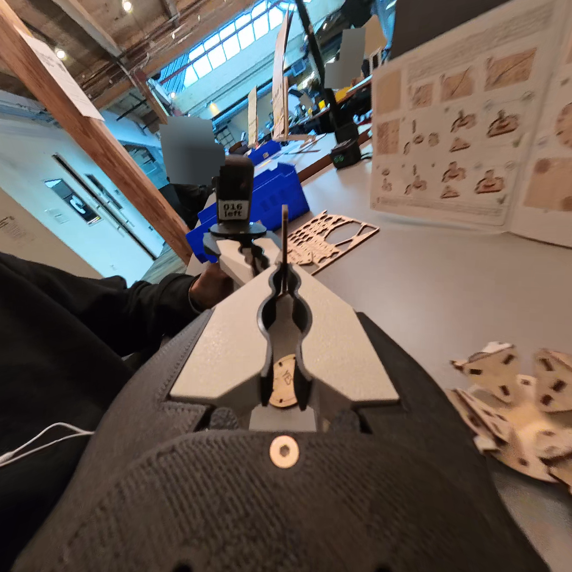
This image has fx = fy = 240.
Depth of point (x=178, y=342) from the viewer (meters)? Use a full sentence. The range from the camera to point (x=178, y=342) is 0.080 m.
Quick one: depth of the thin perforated wooden strip at pixel (x=284, y=235) (meters)? Use a full sentence. In this image, the depth of the thin perforated wooden strip at pixel (x=284, y=235) is roughly 0.140 m.
Give me the depth of point (x=392, y=148). Report lengths in meters. Use a full sentence. The depth of point (x=392, y=148) is 0.306 m.
Which object lies further away from the lens, point (x=327, y=313) or point (x=50, y=65)? Use a full sentence. For point (x=327, y=313) versus point (x=50, y=65), the deeper object is point (x=50, y=65).
